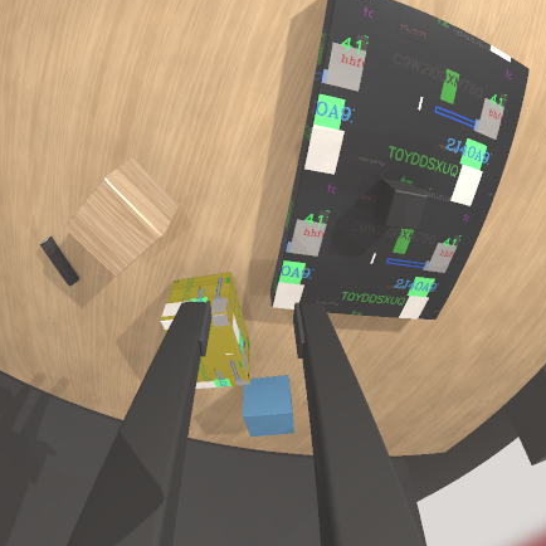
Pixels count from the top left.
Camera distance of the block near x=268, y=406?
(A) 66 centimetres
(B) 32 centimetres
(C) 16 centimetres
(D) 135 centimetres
B
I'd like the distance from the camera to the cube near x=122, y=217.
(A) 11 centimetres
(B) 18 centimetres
B
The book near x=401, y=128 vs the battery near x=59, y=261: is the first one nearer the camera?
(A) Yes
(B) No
A
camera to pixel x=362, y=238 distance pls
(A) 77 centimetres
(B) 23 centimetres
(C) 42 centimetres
B
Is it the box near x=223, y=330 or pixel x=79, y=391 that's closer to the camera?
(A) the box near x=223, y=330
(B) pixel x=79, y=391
A
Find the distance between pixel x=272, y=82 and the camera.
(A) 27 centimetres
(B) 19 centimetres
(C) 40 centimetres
B
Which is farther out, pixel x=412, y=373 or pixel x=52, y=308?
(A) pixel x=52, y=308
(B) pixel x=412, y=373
B
